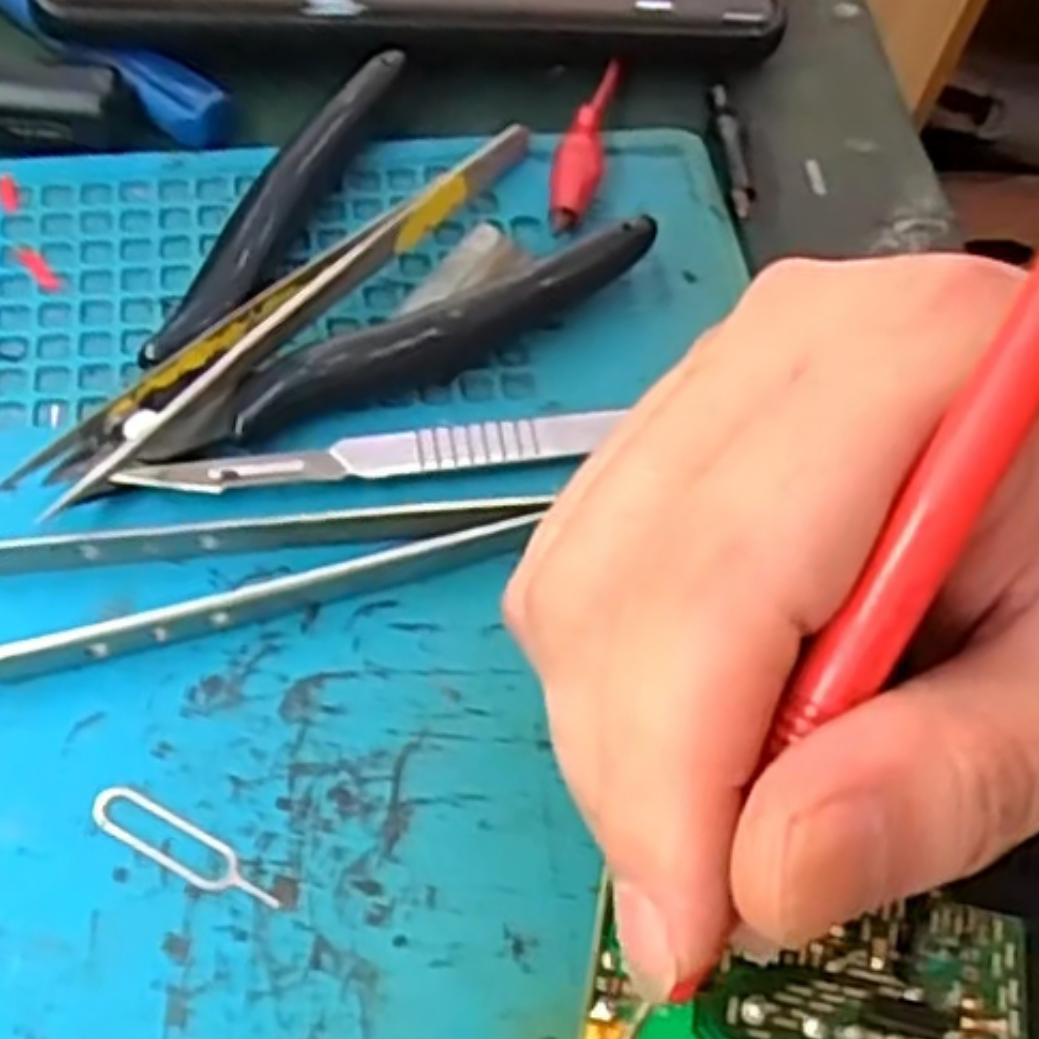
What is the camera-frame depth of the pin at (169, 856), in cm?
20.1
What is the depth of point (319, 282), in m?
0.241
